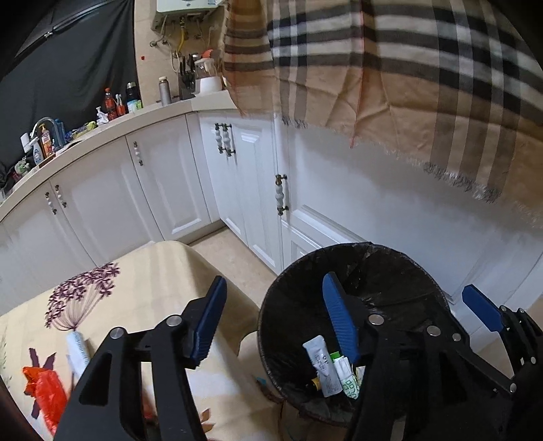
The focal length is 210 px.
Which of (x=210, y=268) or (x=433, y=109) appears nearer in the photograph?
(x=433, y=109)

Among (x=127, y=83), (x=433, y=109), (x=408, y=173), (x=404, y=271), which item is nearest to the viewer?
(x=433, y=109)

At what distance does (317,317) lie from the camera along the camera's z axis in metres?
0.32

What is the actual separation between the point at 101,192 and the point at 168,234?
454mm

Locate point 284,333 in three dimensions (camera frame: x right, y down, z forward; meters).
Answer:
(0.013, 0.144, 0.258)

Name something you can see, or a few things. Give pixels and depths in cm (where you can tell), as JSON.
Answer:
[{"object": "cluttered countertop", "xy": [112, 119], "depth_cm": 92.9}, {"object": "floral tablecloth", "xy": [163, 271], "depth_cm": 20.9}, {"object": "plaid cloth", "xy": [390, 68], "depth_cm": 15.8}, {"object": "crumpled red plastic bag", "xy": [48, 390]}]

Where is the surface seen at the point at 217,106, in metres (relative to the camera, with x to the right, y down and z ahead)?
(-0.189, -0.401, 0.589)

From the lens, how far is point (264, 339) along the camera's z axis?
22.4 cm

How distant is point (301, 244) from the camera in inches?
23.28

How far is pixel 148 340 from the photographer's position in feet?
0.20

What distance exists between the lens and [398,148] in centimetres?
20.5

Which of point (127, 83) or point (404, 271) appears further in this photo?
point (127, 83)

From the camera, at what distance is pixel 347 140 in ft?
1.06

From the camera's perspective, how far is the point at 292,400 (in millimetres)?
157

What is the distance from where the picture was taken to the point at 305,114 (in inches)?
11.58

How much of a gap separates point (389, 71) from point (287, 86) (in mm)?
183

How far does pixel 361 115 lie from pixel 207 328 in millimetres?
266

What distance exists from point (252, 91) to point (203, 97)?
16.79 inches
